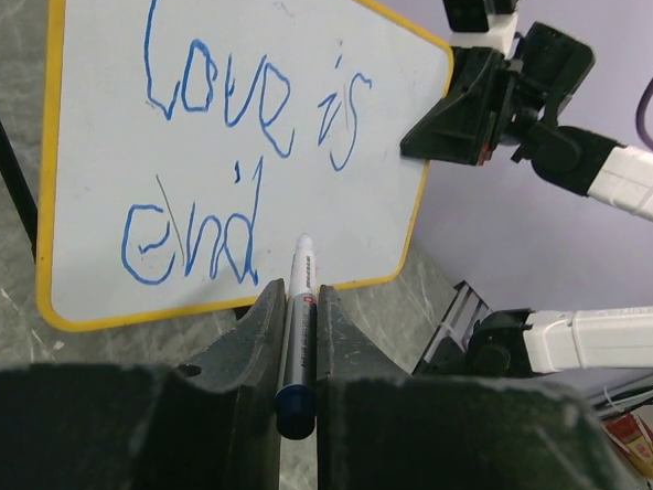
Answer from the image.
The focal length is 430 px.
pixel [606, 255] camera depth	27.5 in
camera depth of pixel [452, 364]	22.3 in
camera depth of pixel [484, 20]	15.1 in
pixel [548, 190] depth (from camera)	27.9 in
